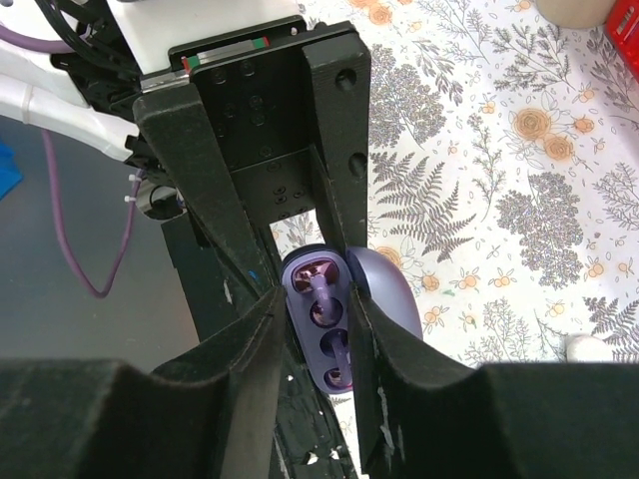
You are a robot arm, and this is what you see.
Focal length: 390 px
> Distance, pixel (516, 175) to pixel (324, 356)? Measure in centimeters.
38.8 centimeters
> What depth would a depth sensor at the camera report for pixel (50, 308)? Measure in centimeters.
53.4 centimeters
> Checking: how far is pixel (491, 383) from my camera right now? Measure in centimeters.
3.3 centimeters
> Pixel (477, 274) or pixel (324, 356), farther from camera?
pixel (477, 274)
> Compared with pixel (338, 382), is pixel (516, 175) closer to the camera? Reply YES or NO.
NO
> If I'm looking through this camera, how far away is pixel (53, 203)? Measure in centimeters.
55.0 centimeters
